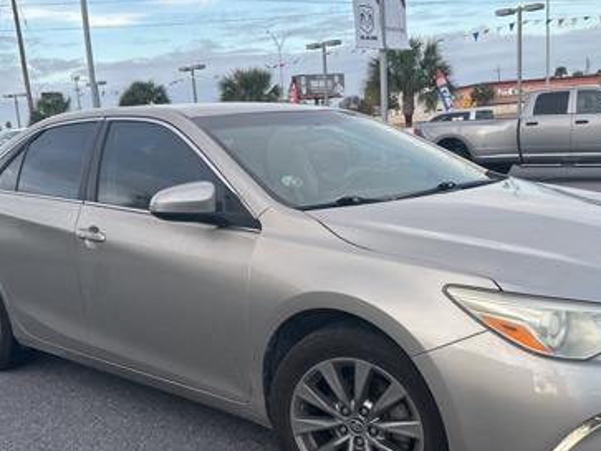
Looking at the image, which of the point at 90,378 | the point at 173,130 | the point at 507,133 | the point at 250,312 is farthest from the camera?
the point at 507,133

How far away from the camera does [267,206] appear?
3.31 m

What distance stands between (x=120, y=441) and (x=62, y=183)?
1.41 meters

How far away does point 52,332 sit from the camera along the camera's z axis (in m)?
4.34

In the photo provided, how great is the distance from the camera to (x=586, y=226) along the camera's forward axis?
10.5 feet

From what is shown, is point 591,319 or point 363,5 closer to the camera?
point 591,319

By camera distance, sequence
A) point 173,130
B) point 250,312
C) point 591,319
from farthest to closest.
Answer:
point 173,130 → point 250,312 → point 591,319

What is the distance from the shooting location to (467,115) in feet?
65.4

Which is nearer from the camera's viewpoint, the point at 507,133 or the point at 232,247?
the point at 232,247

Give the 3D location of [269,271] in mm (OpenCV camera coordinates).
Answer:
(-122, 177, 3159)

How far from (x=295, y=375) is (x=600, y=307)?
3.64 ft

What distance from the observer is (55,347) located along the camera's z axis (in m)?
4.38

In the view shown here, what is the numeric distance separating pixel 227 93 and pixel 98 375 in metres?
41.0

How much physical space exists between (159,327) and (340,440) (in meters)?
1.05

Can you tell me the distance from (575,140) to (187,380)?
13975 mm

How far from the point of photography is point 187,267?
137 inches

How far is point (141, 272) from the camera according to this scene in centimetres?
368

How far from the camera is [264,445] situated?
376 centimetres

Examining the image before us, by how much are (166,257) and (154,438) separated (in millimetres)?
940

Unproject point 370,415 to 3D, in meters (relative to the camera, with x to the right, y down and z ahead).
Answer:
(0.25, 0.67, 2.89)

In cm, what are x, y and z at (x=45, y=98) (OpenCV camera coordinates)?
(-1887, -933, 6095)

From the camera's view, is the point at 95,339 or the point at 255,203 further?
the point at 95,339

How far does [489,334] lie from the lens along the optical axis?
2.59 metres
